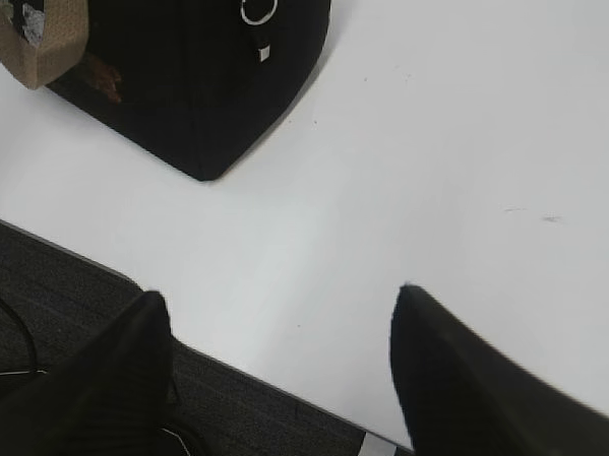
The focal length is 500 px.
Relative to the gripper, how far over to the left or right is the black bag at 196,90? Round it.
Around 0.05 m to the left.

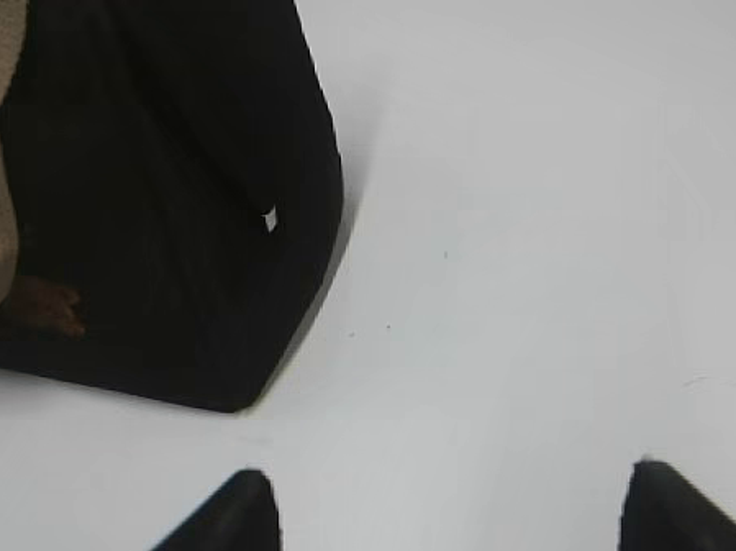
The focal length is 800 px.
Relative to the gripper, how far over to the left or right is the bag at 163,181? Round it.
Around 0.11 m to the left.

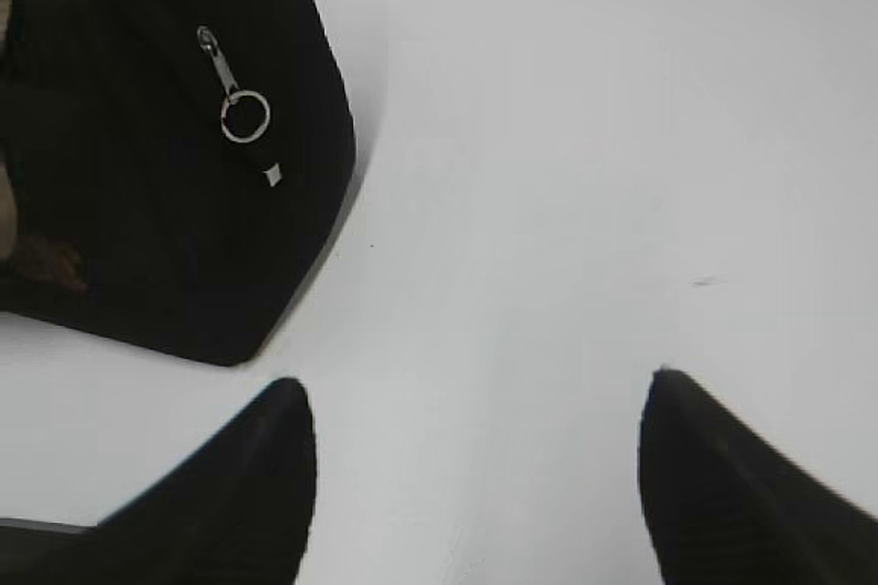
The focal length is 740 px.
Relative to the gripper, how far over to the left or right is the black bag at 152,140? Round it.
Around 0.13 m to the left.

